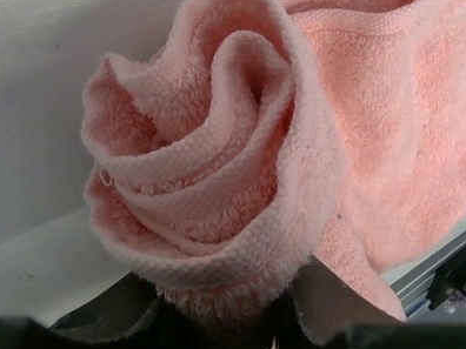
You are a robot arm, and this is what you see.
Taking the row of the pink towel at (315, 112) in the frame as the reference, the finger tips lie below it.
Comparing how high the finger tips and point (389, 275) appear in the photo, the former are higher.
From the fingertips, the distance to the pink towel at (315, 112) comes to 6.6 cm.
